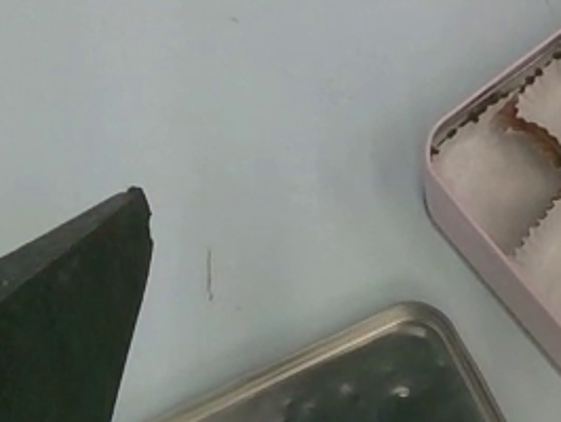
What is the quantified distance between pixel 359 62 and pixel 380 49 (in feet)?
0.045

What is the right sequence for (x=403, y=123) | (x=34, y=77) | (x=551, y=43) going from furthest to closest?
(x=34, y=77) > (x=403, y=123) > (x=551, y=43)

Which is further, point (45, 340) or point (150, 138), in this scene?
point (150, 138)

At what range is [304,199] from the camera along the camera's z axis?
405 mm

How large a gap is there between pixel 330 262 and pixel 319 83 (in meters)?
0.098

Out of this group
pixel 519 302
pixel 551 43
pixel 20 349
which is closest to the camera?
pixel 20 349

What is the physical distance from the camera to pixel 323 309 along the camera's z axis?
15.06 inches

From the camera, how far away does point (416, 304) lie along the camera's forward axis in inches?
14.45

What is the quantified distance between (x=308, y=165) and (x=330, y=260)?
0.167 feet

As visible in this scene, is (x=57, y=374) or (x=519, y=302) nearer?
(x=57, y=374)

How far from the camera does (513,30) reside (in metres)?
0.419

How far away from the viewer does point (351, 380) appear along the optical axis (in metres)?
0.365

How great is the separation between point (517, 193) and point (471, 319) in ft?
0.203

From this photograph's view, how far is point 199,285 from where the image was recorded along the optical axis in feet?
1.307

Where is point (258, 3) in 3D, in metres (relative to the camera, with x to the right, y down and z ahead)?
(-0.012, -0.115, 0.455)

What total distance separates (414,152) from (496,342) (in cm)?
10.0

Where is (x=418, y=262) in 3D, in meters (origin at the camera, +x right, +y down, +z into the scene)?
(0.064, 0.024, 0.382)

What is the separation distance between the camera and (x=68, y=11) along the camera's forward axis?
1.559 ft

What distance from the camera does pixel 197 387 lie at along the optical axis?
0.381 meters

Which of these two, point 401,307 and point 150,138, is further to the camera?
point 150,138

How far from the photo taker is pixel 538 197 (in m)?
0.369

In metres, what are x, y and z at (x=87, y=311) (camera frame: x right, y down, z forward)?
(-0.028, 0.014, 0.128)
